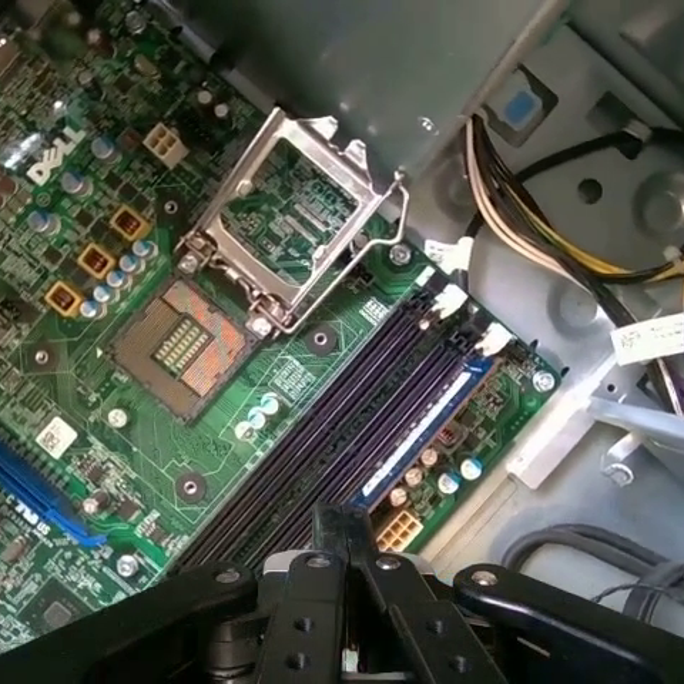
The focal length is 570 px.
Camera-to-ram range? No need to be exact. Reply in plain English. Roughly 0.18 m from the viewpoint.
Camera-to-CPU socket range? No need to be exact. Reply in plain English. Roughly 0.21 m from the viewpoint.
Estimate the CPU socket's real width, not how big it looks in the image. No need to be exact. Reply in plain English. Best guess: 0.04 m.
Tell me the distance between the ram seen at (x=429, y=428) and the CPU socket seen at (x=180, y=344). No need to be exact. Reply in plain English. Around 0.10 m, point to point.
